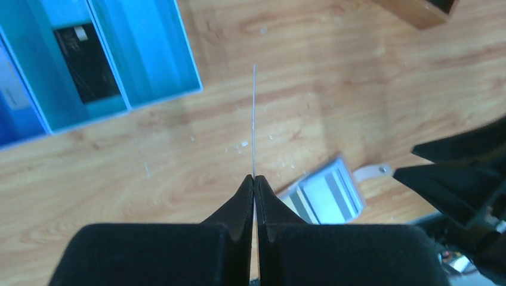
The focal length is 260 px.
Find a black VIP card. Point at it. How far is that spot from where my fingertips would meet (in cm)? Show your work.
Where the fingertips would meet: at (256, 177), depth ≈ 14.9 cm
Black VIP card: at (88, 67), depth ≈ 29.4 cm
Ahead = object depth - fingertip depth = 29.4 - 14.9 = 14.5 cm
Right of the fingertips ≈ -19.4 cm
Down from the fingertips ≈ -10.9 cm
Total distance = √(ahead² + right² + down²) = √(14.5² + (-19.4)² + (-10.9)²) = 26.6 cm
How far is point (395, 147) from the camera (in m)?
0.415
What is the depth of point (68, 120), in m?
0.271
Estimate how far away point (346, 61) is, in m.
0.370
